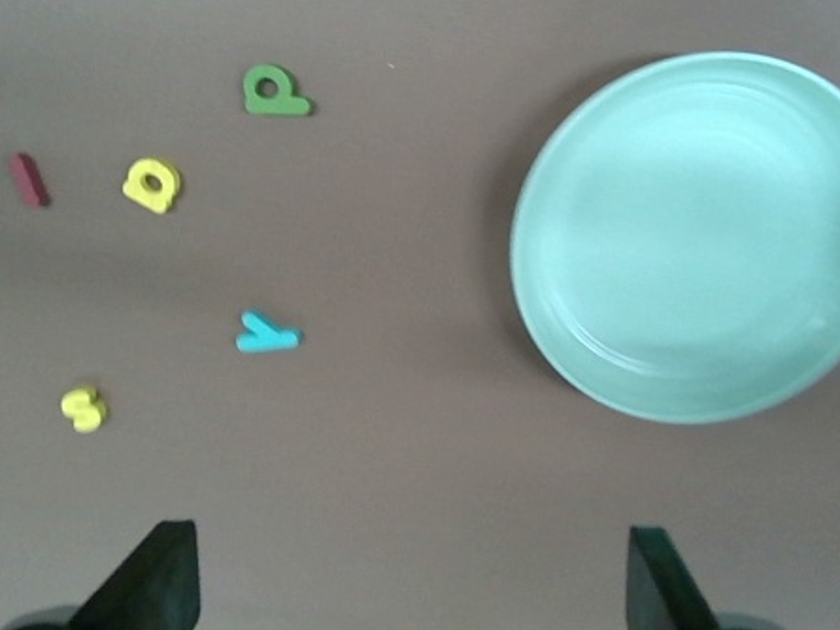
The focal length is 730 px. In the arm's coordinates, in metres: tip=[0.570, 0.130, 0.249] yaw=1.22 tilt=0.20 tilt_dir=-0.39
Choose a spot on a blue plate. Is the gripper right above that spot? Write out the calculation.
Blue plate: pixel (708, 225)
Spot straight below the gripper: (445, 245)
Offset right in the picture ≈ 0.142 m
Offset up in the picture ≈ 0.011 m
Picture right, in the arm's axes = (cos(yaw), sin(yaw)) = (cos(1.22), sin(1.22)) = (0.344, 0.939)
Picture up, in the arm's axes = (-sin(yaw), cos(yaw)) = (-0.939, 0.344)
Move = offset right × picture right + offset up × picture up = 0.142 × (0.344, 0.939) + 0.011 × (-0.939, 0.344) = (0.039, 0.137) m
New position = tip + move = (0.570, 0.130) + (0.039, 0.137) = (0.609, 0.267) m
Length of the move = √(0.039² + 0.137²) = 0.142 m
Lined up (within 0.02 m)? 0.142 ≥ 0.02, so no
